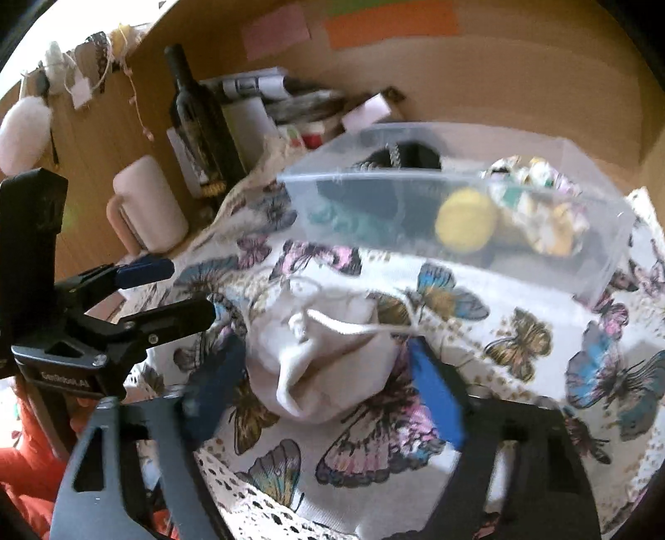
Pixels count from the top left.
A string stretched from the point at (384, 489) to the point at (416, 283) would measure 12.3 centimeters.
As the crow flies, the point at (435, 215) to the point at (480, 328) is 7.2 centimeters.
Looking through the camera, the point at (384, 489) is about 7.5 centimeters away.
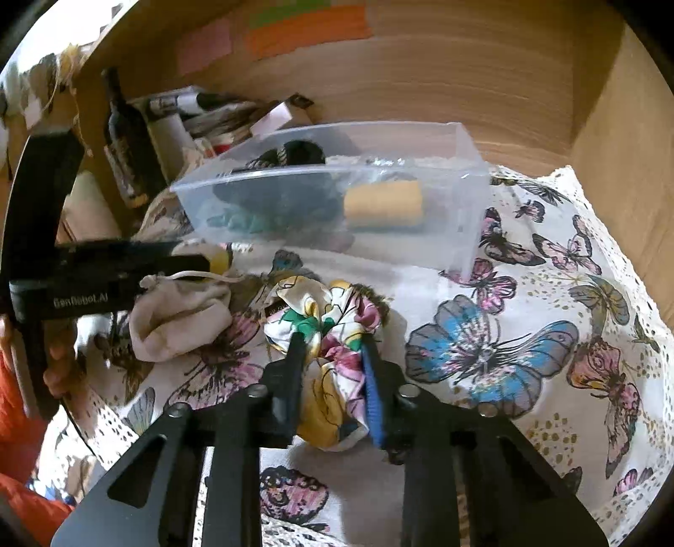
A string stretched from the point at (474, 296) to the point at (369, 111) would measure 33.2 centimeters.
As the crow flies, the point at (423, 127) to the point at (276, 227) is 18.9 centimeters.
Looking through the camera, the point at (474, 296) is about 14.6 centimeters away.
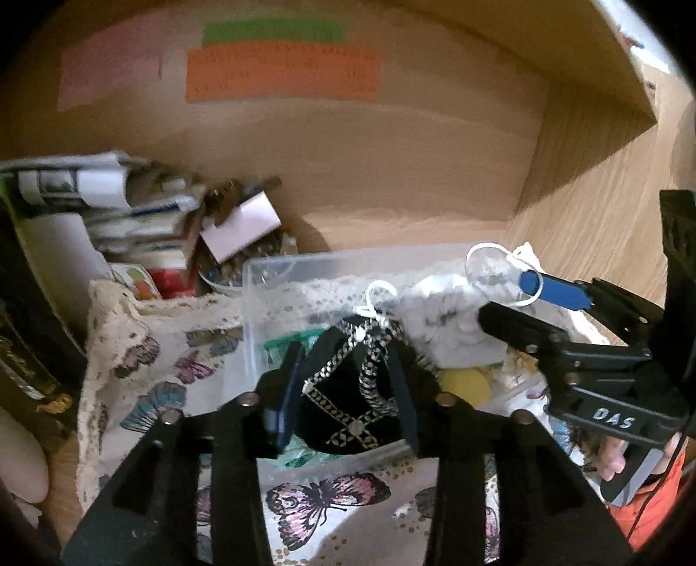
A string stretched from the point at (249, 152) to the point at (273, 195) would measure 6.0 centimeters.
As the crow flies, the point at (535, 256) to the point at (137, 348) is 54.7 centimeters.
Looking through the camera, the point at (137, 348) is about 18.2 centimeters away.
